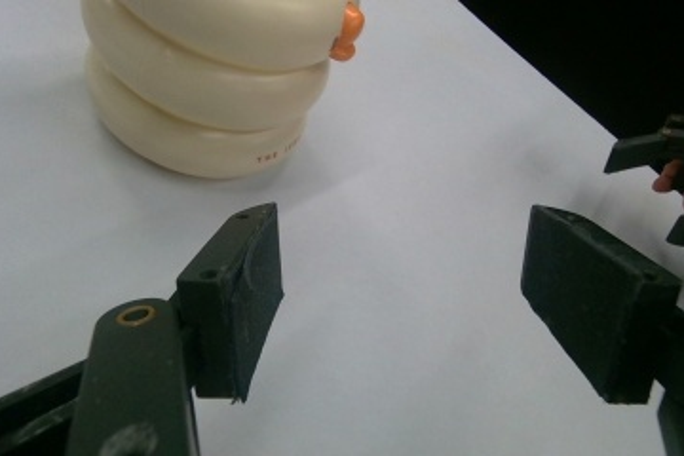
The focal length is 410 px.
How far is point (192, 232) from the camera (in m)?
0.181
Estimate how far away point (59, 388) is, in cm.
6.2
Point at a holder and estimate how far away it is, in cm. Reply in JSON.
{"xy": [209, 80], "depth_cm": 15.1}
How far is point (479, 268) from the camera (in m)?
0.252
